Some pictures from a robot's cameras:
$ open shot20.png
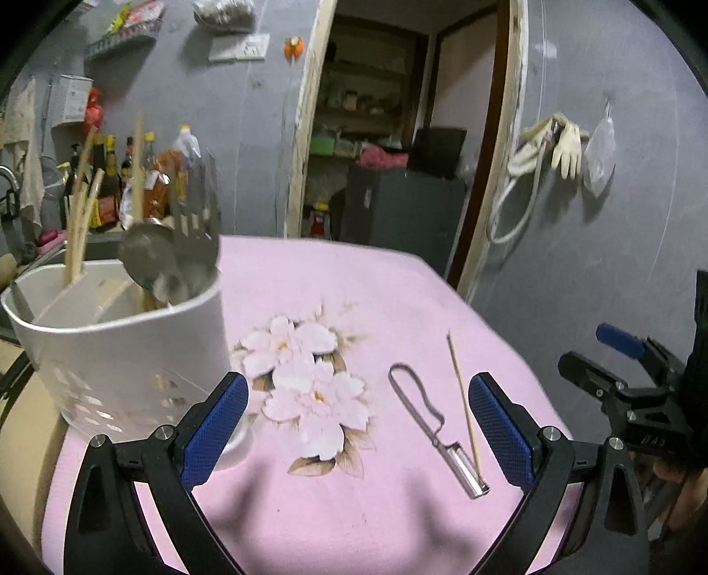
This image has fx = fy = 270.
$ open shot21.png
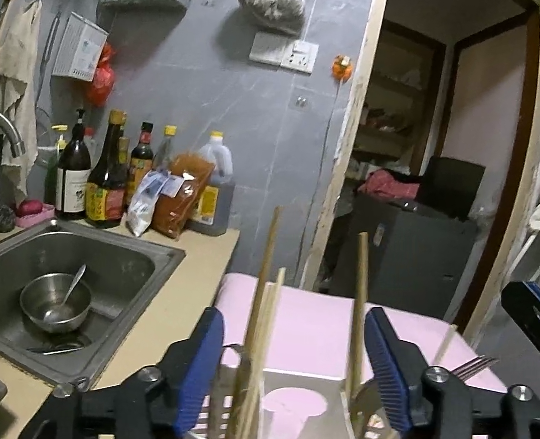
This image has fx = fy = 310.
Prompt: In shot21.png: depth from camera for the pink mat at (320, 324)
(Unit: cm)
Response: Approx. 46.3 cm.

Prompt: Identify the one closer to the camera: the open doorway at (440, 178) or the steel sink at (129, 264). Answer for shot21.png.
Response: The steel sink.

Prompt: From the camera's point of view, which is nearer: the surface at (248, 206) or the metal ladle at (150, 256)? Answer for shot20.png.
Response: The metal ladle at (150, 256).

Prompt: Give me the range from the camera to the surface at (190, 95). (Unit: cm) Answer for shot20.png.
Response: Approx. 50.3 cm.

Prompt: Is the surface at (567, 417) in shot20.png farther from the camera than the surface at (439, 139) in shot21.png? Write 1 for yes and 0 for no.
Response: 0

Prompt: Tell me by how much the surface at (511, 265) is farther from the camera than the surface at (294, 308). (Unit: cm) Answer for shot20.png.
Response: Approx. 62.9 cm.

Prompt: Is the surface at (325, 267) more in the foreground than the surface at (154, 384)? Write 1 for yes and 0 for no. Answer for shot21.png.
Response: 0

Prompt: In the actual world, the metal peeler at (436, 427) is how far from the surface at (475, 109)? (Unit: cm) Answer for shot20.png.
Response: Approx. 151.1 cm.

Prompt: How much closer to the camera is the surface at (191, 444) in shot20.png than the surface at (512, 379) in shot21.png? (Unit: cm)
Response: 68.9 cm.

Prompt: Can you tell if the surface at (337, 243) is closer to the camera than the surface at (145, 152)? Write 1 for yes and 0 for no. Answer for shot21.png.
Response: 0

